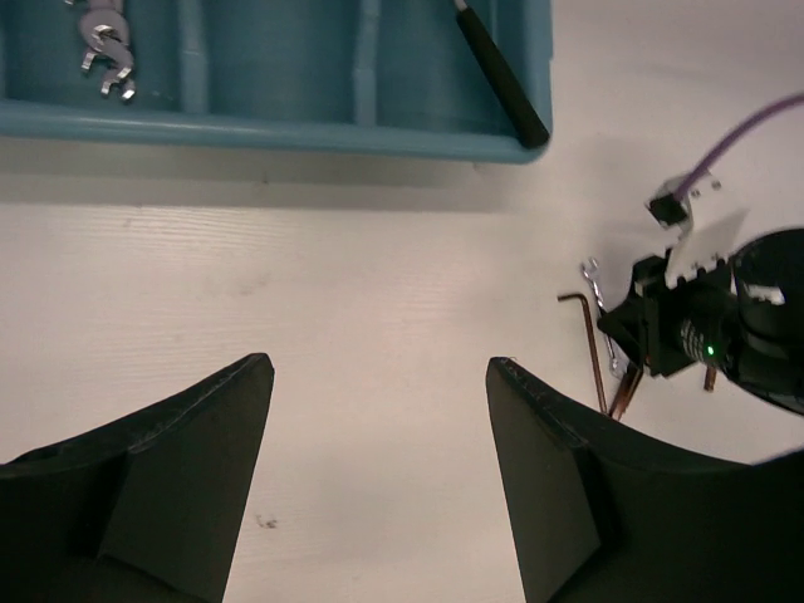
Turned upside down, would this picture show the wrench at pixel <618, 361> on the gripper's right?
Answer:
no
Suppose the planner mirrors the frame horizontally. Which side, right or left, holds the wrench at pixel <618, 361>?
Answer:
left
